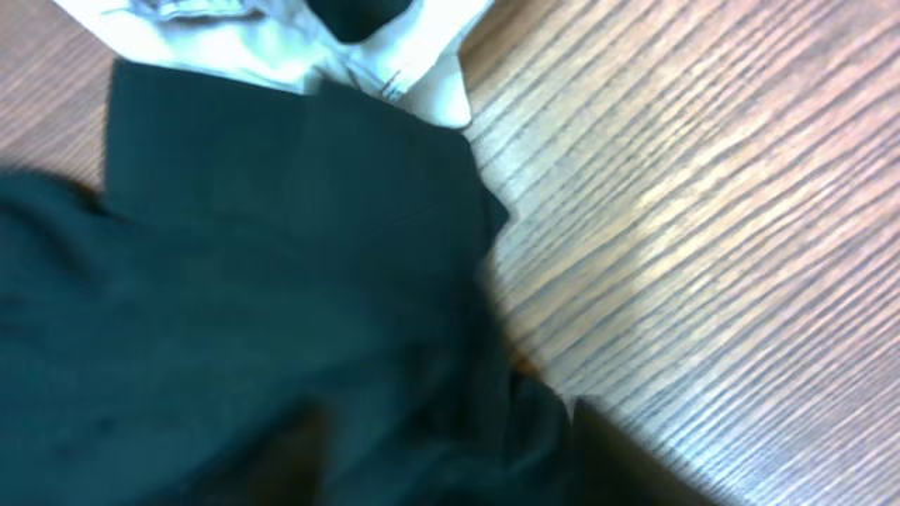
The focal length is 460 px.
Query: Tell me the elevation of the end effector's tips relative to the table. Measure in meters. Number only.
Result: 0.111
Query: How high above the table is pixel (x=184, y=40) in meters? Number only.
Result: 0.060
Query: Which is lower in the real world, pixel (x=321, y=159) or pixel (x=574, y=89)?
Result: pixel (x=574, y=89)
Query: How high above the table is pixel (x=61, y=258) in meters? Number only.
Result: 0.016
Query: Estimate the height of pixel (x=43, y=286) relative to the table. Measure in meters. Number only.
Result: 0.015
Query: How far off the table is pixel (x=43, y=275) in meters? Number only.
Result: 0.015
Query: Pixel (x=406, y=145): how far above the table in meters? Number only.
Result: 0.021
